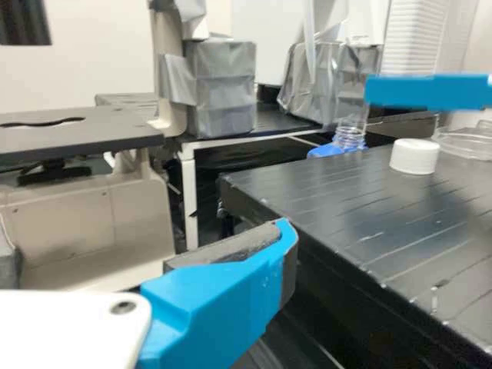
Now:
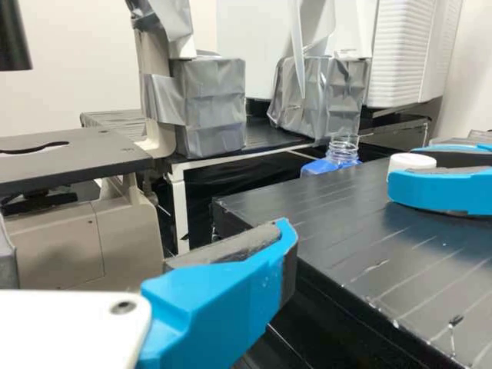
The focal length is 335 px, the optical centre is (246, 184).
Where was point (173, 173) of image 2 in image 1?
[183, 151]
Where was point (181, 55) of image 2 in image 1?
[193, 36]
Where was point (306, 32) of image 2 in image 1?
[319, 19]
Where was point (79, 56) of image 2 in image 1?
[95, 38]
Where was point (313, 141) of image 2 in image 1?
[321, 126]
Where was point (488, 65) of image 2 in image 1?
out of view
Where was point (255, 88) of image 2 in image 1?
[267, 76]
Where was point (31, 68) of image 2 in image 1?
[51, 43]
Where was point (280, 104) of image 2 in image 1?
[290, 89]
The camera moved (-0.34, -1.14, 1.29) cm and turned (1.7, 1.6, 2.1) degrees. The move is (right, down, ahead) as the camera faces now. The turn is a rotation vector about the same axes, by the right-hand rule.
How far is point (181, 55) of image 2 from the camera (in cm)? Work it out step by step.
In image 1: (193, 36)
Lens distortion: small
Corrected for the turn = (193, 36) rotated by (-1.7, -1.6, -2.1) degrees = (179, 49)
Disparity in y = 49 − 55 = -6 px, too small to triangulate
Estimated depth ≈ 34.2 cm
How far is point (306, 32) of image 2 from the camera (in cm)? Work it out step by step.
In image 1: (319, 19)
Lens distortion: small
Corrected for the turn = (319, 19) rotated by (-1.7, -1.6, -2.1) degrees = (303, 30)
Disparity in x = 303 − 306 = -3 px, too small to triangulate
Estimated depth ≈ 56.0 cm
